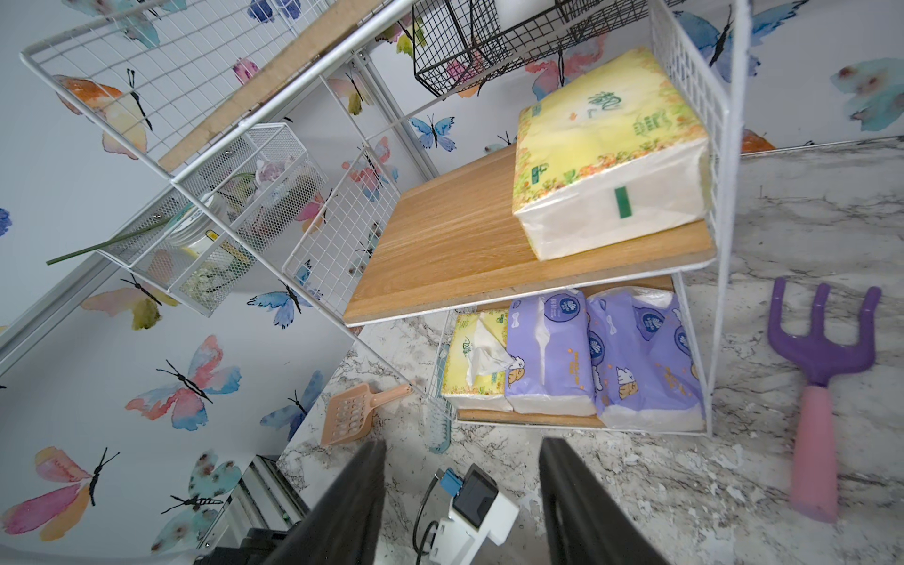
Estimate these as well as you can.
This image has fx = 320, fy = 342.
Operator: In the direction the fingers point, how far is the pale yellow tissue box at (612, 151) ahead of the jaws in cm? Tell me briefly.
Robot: Still 11.0 centimeters.
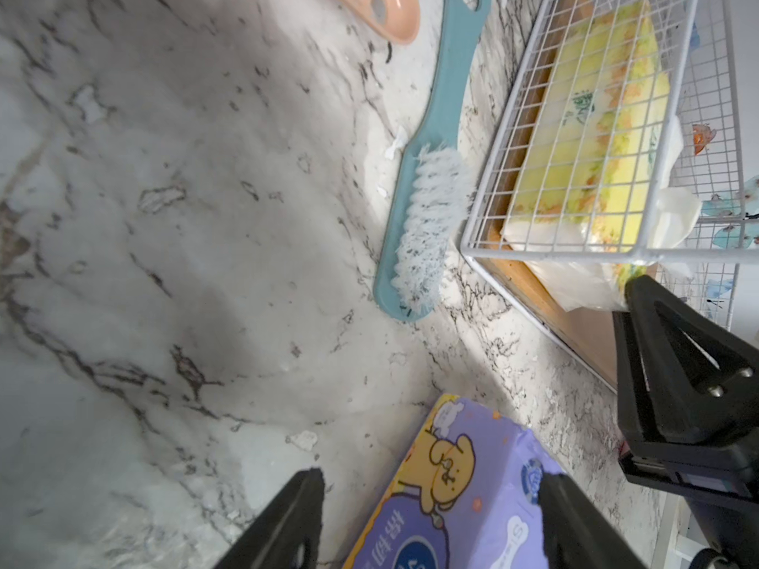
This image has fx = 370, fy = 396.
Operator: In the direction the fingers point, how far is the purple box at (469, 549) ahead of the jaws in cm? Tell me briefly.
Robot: Still 0.7 centimeters.
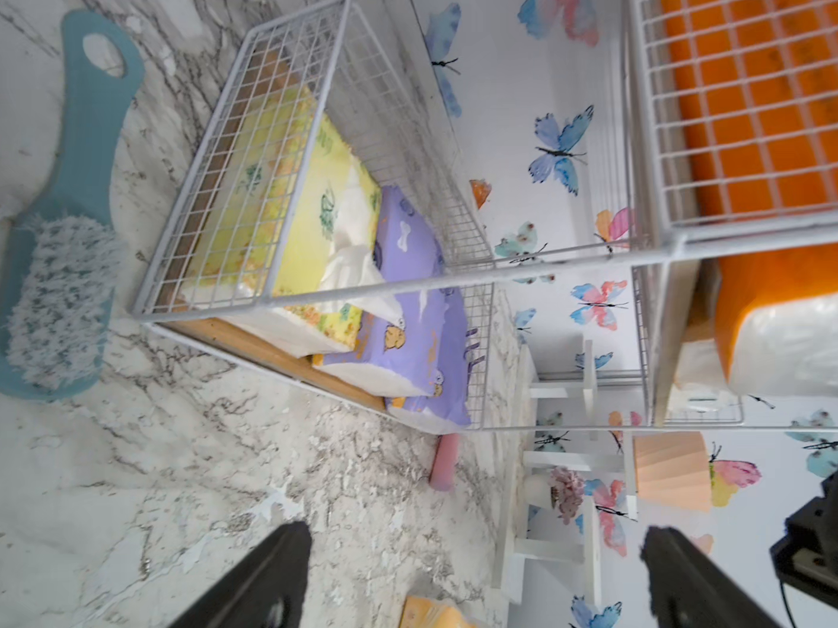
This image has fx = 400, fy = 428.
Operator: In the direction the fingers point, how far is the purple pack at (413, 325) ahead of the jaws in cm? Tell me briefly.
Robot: Still 20.7 centimeters.
